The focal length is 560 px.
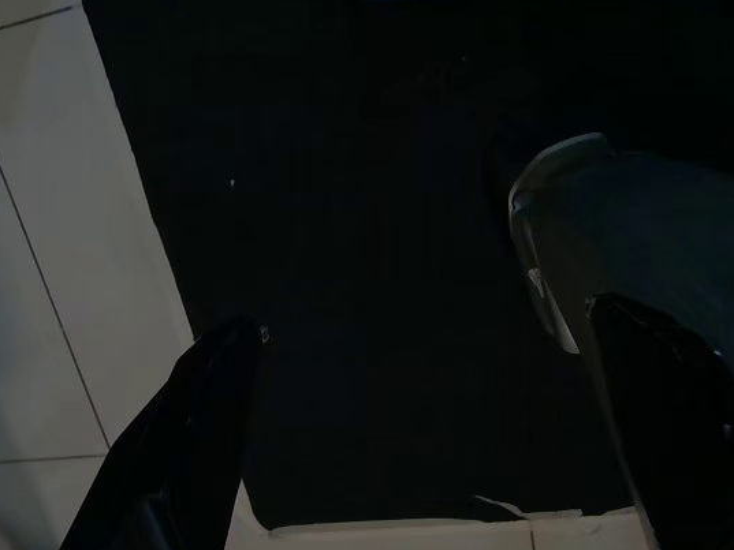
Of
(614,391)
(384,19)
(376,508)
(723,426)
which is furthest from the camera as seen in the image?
(376,508)

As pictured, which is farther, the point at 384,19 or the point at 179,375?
the point at 384,19

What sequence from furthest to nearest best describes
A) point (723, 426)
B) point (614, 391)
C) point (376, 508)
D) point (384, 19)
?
point (376, 508), point (384, 19), point (614, 391), point (723, 426)

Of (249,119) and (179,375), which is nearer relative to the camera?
(179,375)

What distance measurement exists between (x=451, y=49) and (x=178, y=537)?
551 mm

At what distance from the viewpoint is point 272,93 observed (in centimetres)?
58.9

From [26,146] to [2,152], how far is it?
1.50 inches

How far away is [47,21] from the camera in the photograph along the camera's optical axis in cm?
61.8

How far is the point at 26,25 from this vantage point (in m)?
0.625

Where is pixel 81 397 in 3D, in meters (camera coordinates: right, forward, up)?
(-0.410, 0.801, -0.177)

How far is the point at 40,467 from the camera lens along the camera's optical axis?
2.798 feet

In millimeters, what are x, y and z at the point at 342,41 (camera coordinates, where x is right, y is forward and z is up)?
(-25, 564, 241)

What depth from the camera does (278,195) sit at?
2.027ft

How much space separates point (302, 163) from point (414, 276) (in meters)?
0.175

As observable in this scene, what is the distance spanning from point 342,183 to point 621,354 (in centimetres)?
52.1

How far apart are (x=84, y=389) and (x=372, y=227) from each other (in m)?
0.499

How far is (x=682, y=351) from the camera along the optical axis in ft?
0.261

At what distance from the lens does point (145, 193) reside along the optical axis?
0.656m

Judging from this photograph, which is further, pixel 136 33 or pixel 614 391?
pixel 136 33

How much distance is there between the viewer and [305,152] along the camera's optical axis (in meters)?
0.598

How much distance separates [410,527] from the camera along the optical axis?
75.4cm

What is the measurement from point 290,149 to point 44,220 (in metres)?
0.364

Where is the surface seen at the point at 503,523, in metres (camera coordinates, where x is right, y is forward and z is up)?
(0.178, 0.730, -0.325)
